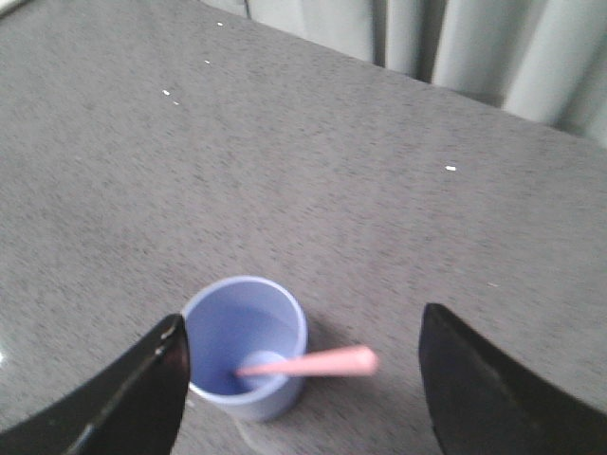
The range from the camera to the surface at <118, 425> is three inches.
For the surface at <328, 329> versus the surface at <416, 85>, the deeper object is the surface at <416, 85>.
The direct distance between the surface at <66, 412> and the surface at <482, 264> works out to fifteen inches.
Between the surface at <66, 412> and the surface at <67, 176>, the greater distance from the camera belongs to the surface at <67, 176>.
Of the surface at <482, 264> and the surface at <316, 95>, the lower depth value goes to the surface at <482, 264>.
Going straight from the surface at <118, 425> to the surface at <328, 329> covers thirteen inches.
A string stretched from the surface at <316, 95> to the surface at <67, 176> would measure eleven inches.
